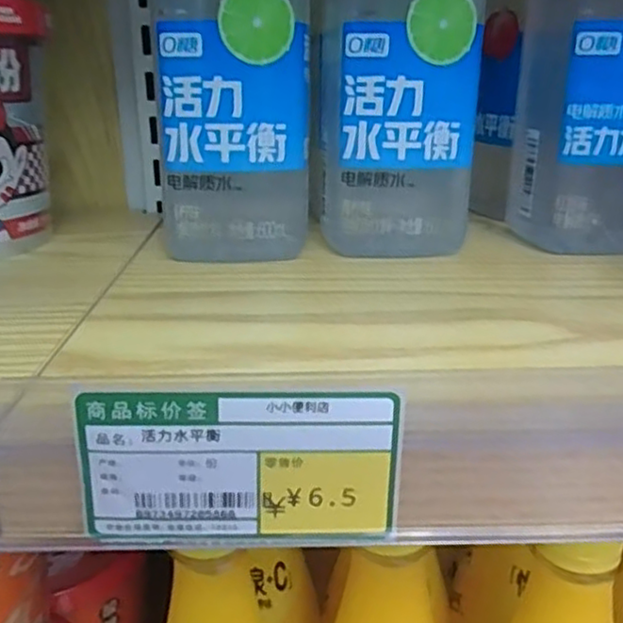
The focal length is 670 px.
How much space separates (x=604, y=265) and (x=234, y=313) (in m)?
0.171

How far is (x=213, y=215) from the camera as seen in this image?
288 mm

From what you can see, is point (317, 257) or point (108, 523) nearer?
point (108, 523)

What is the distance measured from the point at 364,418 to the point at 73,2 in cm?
35.2

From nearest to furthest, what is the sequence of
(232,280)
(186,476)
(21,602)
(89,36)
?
(186,476), (21,602), (232,280), (89,36)

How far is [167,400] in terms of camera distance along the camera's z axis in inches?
5.72

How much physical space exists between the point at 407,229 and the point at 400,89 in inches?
2.36

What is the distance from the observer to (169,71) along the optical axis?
0.270m

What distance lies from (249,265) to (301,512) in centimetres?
15.9

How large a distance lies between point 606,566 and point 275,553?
0.144 meters

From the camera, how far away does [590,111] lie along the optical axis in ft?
0.948

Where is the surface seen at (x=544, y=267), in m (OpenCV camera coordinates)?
(0.103, -0.020, 0.299)

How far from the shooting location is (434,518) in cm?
16.3

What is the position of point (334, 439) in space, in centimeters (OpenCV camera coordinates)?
(0.5, 2.9, 15.0)

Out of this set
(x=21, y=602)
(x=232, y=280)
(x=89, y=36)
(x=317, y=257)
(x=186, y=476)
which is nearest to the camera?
(x=186, y=476)

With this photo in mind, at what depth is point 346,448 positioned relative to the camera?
0.151 m

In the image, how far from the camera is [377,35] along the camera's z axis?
0.273 meters

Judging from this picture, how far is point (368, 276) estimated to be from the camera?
283 millimetres

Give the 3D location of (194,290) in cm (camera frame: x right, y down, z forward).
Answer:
(-4.6, -0.8, 26.5)

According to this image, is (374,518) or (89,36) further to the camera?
(89,36)

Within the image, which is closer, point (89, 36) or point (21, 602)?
point (21, 602)

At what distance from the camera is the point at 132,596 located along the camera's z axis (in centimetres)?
36.1

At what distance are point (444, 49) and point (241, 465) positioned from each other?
201 mm
